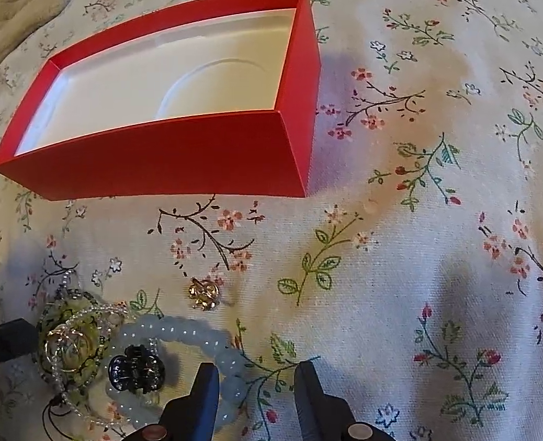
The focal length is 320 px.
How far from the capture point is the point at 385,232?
0.410 feet

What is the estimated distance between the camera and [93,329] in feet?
0.481

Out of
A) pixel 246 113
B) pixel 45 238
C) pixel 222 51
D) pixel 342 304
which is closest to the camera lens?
pixel 246 113

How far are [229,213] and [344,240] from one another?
0.175ft

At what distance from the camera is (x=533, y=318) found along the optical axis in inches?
3.79

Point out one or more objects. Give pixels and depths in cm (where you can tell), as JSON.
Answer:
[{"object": "red box", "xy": [172, 152], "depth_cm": 12.3}, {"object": "green bangle", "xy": [73, 340]}, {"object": "floral bed", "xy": [439, 245], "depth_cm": 11.9}, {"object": "pale blue bead bracelet", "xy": [198, 340]}, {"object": "small gold ring", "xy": [204, 292]}]

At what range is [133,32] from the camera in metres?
0.160

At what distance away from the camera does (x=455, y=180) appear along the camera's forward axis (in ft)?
0.402

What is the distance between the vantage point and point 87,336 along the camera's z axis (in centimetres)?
14.6

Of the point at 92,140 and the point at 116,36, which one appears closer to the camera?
the point at 92,140

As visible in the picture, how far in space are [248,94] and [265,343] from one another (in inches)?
4.09

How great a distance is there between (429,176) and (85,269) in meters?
0.182

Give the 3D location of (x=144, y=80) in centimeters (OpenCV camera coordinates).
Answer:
(-6.5, -7.7, 15.1)

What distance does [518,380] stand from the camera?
0.290 ft

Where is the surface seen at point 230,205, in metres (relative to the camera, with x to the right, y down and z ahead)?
(-0.019, -0.007, 0.149)

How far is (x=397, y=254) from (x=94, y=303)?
0.152m

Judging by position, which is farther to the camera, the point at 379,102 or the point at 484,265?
the point at 379,102

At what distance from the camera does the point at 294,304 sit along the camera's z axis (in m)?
0.127
